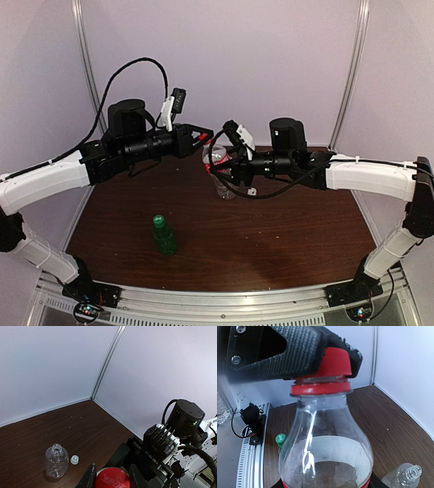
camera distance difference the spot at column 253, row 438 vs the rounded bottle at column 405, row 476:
27.6 cm.
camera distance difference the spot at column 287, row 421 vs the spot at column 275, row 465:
17.7 cm.
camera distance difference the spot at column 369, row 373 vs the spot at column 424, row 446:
41.5 cm.
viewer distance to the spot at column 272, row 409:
61.6 cm.
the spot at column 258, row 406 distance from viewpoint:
64.9 cm.
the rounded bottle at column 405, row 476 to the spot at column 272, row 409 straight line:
66.7 cm.
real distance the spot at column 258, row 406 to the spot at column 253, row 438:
27.1 cm.
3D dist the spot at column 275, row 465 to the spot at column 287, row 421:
22.7 cm.
